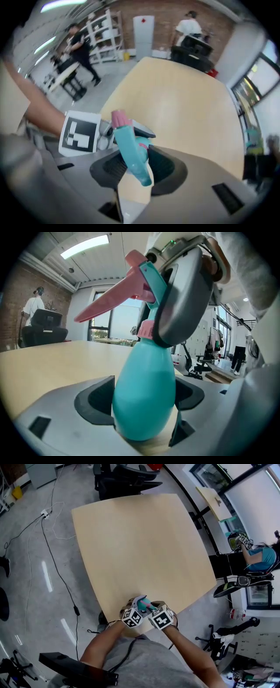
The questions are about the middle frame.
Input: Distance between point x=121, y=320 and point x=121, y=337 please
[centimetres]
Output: 64.5 cm
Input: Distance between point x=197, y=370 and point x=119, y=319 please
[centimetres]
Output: 284.1 cm
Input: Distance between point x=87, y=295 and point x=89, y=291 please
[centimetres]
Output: 17.8 cm
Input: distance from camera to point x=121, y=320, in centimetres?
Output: 234.6 cm
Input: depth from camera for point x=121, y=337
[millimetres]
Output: 2417 mm
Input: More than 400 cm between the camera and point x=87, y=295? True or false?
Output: false
